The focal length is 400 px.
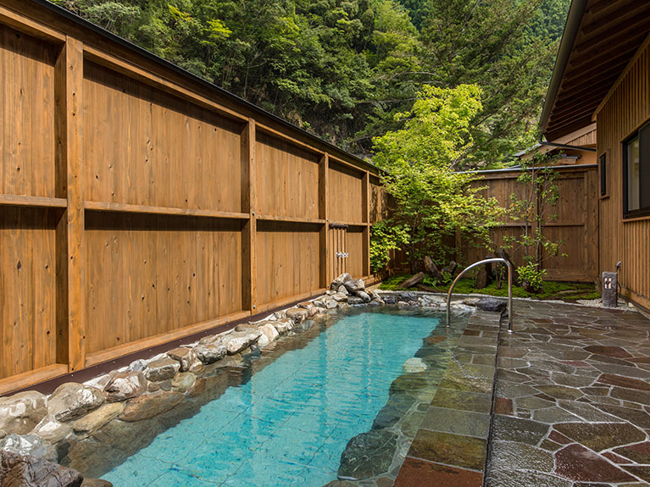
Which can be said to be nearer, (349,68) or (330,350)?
(330,350)

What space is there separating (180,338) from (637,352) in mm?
4274

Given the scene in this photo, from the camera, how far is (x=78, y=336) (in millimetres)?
2714

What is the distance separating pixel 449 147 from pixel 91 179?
338 inches

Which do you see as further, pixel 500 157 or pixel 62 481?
pixel 500 157

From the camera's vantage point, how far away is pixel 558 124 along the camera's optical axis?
9.01 m

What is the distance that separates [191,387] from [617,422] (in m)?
2.90

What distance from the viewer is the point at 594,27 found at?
4658 mm

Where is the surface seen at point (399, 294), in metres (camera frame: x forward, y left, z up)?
(7.62, -1.38, -0.95)

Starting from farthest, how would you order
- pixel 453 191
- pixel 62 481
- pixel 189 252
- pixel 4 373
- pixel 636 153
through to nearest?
pixel 453 191
pixel 636 153
pixel 189 252
pixel 4 373
pixel 62 481

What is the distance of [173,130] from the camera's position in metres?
3.78

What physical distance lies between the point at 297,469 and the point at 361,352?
227cm

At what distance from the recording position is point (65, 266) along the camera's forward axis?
263 centimetres

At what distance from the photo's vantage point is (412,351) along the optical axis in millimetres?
4383

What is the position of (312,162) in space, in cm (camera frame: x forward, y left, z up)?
(671, 23, 137)

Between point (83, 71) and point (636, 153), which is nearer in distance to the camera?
point (83, 71)

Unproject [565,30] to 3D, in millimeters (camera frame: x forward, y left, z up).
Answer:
(4553, -2663, 2367)

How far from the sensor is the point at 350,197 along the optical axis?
8126 millimetres

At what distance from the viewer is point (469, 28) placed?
60.9 ft

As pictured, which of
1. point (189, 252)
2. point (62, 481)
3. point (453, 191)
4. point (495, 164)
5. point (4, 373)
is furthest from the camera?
point (495, 164)

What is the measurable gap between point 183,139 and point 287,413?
275cm

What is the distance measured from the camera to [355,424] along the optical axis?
2.65 metres

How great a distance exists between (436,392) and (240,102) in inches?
143
